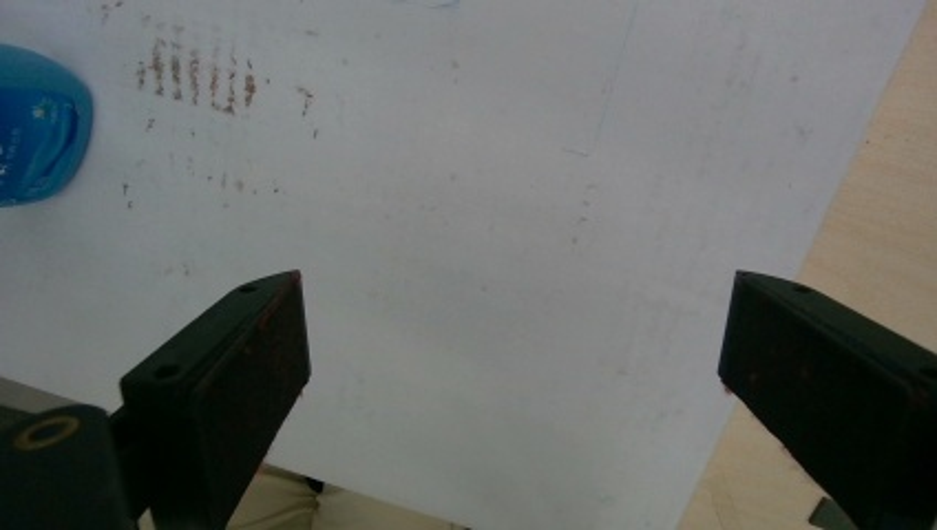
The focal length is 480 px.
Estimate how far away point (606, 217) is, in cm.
25.8
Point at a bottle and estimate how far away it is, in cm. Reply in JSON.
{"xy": [36, 122], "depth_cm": 25.5}
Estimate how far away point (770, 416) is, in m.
0.084
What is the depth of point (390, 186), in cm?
27.0
